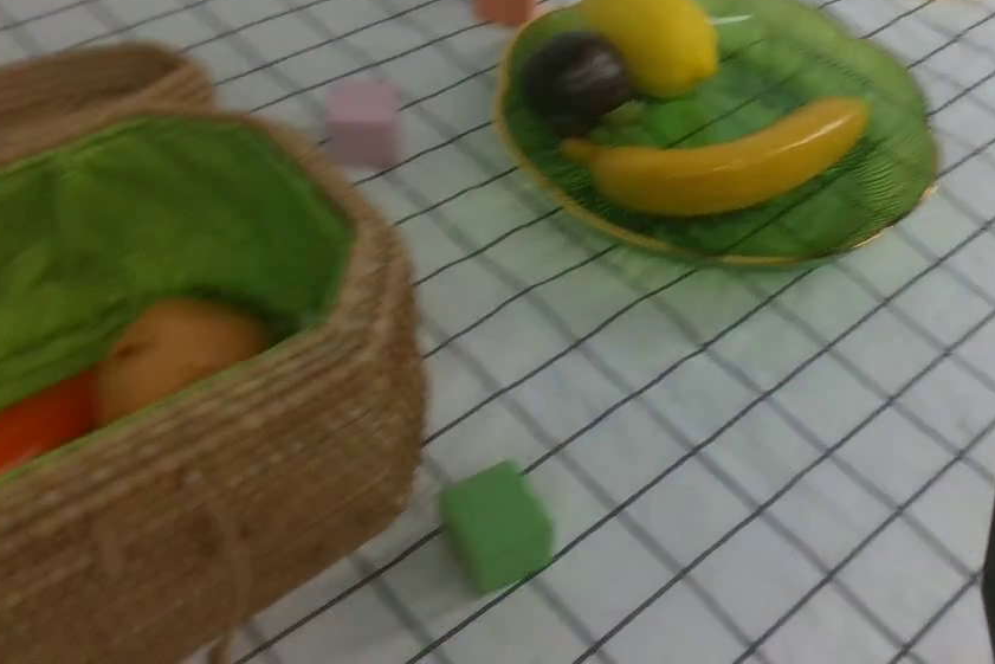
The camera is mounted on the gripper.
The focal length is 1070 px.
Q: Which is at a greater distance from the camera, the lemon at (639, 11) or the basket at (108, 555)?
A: The lemon is more distant.
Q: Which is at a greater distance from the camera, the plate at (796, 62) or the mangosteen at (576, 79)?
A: The plate is more distant.
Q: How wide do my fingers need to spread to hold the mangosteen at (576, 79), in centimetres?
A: About 5.6 centimetres, judging by the image.
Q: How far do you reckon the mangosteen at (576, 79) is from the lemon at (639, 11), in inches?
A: The distance is about 2.6 inches.
